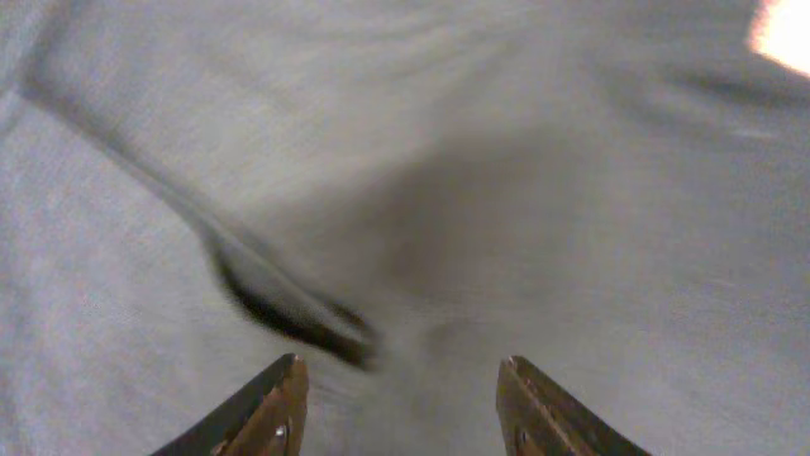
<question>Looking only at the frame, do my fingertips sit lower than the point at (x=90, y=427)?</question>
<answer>No.</answer>
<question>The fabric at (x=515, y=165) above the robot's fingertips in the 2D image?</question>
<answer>Yes.</answer>
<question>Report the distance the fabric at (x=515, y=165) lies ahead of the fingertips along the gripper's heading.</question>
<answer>The fabric at (x=515, y=165): 7.1 centimeters.</answer>
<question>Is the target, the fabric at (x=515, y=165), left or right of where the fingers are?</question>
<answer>Right for the fabric at (x=515, y=165).</answer>
